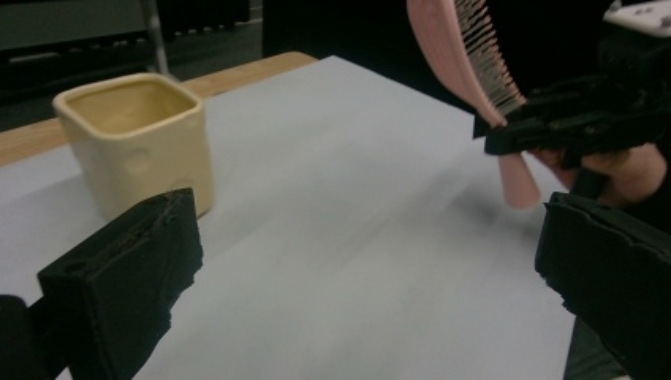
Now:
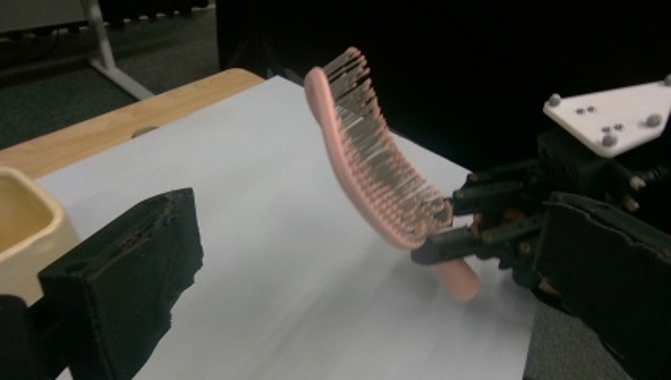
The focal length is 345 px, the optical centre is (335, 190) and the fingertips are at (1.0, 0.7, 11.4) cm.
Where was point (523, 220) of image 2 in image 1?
[585, 114]
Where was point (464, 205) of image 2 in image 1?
[530, 109]
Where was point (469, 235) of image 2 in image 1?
[538, 124]
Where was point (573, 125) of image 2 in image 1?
[633, 21]
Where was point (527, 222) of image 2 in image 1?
[590, 115]
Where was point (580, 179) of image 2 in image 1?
[640, 67]
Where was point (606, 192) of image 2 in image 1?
[662, 79]
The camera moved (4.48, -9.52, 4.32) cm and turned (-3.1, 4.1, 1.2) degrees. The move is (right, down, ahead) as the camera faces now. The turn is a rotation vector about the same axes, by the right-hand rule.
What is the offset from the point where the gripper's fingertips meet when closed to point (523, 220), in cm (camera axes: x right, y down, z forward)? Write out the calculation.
In image 1: (585, 114)
Lens distortion: small
Corrected for the turn = (585, 114) rotated by (3.1, -4.1, -1.2) degrees = (550, 93)
Shift in y = 93 - 220 = -127 px
Pixels from centre = 93 - 190 = -97 px
Depth = (focal length * move down - pixels from centre * move ahead) / shift = (345 * (-9.52) - (-97) * 4.32) / (-127) = (-3284.4 - (-419.04)) / (-127) = -2865.36 / (-127) = 22.6 cm
Right of the camera = (x - centre x) * depth / focal length = (523 - 335) * 22.6 / 345 = 12.3 cm
Down from the camera = (y - centre y) * depth / focal length = (220 - 190) * 22.6 / 345 = 2.0 cm
From the fingertips = (right, down, depth) - fingertips = (12.3, 2.0, 22.6) - (1.0, 0.7, 11.4) = (11.3, 1.3, 11.2) cm
Is that point where the fingertips would close? no
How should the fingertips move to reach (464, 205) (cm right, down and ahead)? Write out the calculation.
In image 1: (530, 109)
Lens distortion: small
Corrected for the turn = (530, 109) rotated by (3.1, -4.1, -1.2) degrees = (499, 89)
Shift in y = 89 - 205 = -116 px
Pixels from centre = 89 - 190 = -101 px
Depth = (focal length * move down - pixels from centre * move ahead) / shift = (345 * (-9.52) - (-101) * 4.32) / (-116) = (-3284.4 - (-436.32)) / (-116) = -2848.08 / (-116) = 24.6 cm
Right of the camera = (x - centre x) * depth / focal length = (464 - 335) * 24.6 / 345 = 9.2 cm
Down from the camera = (y - centre y) * depth / focal length = (205 - 190) * 24.6 / 345 = 1.1 cm
From the fingertips = (right, down, depth) - fingertips = (9.2, 1.1, 24.6) - (1.0, 0.7, 11.4) = (8.2, 0.4, 13.2) cm
Is that point where the fingertips would close? no
